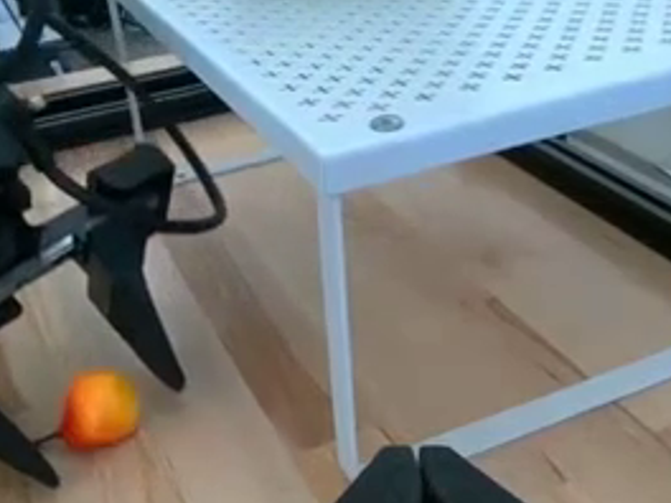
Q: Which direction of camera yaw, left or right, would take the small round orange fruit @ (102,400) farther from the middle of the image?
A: Right.
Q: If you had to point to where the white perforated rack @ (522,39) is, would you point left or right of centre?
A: Right.
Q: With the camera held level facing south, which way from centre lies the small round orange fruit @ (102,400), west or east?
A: East.
